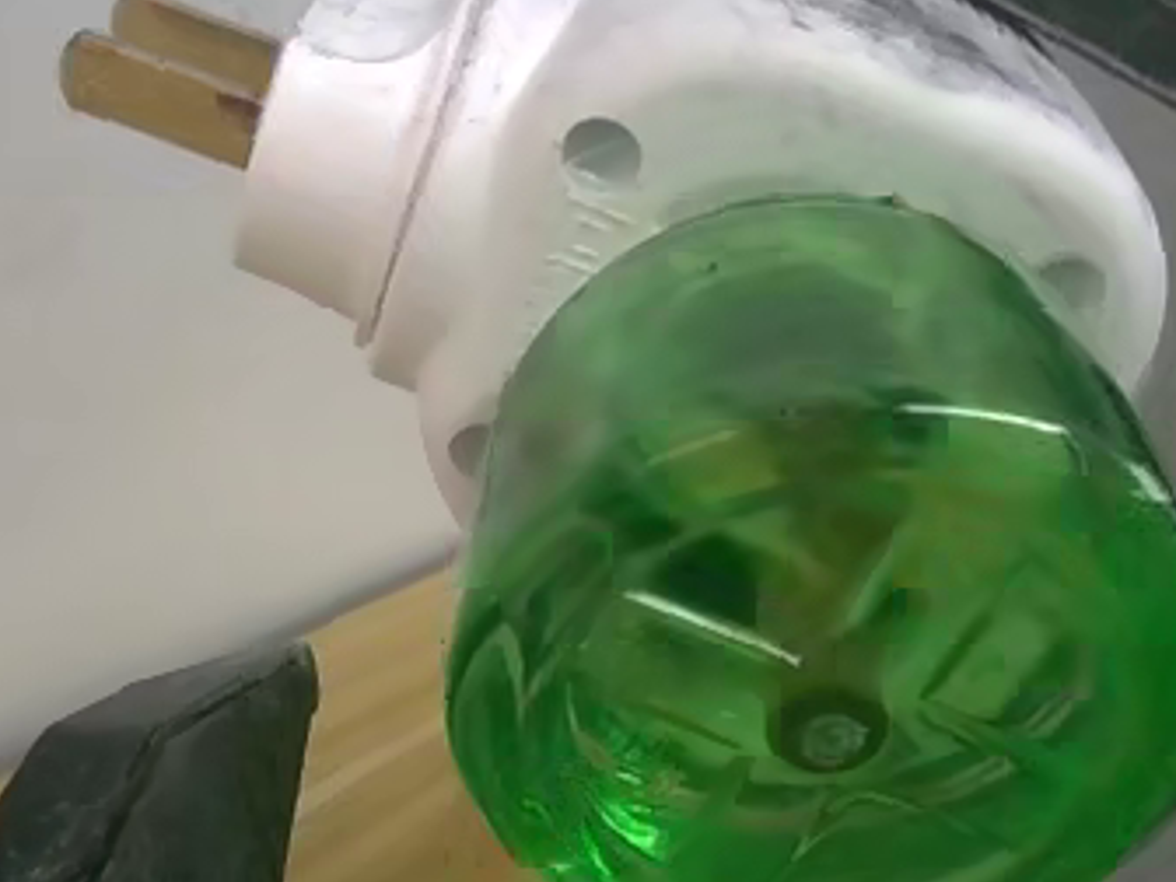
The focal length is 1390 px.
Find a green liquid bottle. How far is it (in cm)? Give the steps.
Location: (845, 638)
Edge pixels: (464, 768), (1140, 430)
Size in pixels = sqrt((1140 - 464)**2 + (768 - 430)**2) = 756 px
Physical size ~ 4.9 cm
Depth = focal length * physical size / size in pixels = 1390 * 4.9 / 756 = 9.0 cm
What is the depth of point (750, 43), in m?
0.099
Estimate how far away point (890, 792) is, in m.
0.094
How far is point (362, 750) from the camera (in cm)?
40.0
